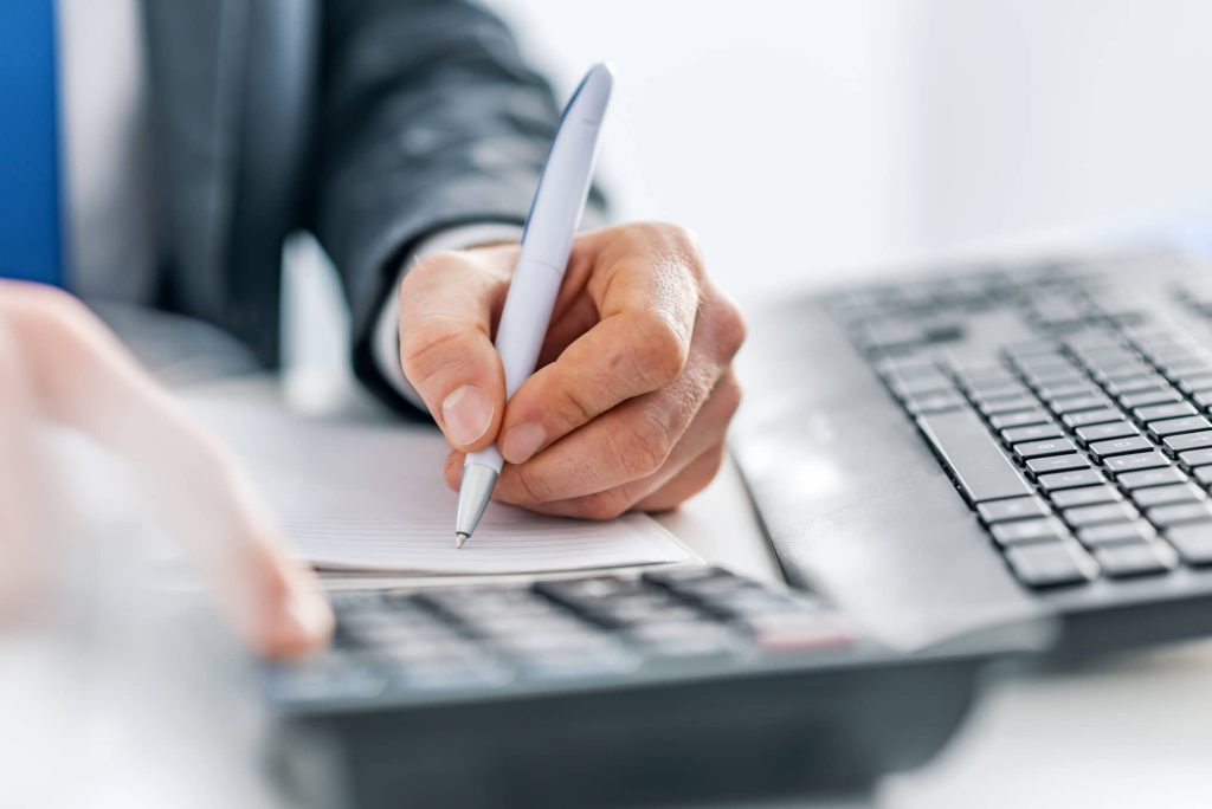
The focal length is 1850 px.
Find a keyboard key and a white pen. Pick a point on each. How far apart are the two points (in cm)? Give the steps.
Keyboard key: at (973, 457), depth ~ 49.3 cm
White pen: at (539, 270), depth ~ 52.1 cm
Difference across the image ~ 12.8 cm
Depth difference = 52.1 - 49.3 = 2.8 cm
Total distance = sqrt(difference across the image**2 + depth difference**2) = sqrt(12.8**2 + 2.8**2) = 13.1 cm
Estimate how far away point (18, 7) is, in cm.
70.6
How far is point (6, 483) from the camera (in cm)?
45.0
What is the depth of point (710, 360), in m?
0.539
